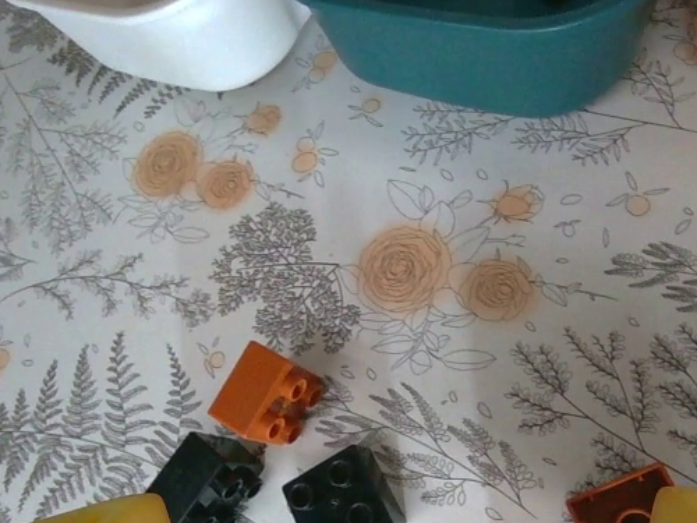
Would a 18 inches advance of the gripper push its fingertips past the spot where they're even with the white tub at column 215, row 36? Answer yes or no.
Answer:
yes
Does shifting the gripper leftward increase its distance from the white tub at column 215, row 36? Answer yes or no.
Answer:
no
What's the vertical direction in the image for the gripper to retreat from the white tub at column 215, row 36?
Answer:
down
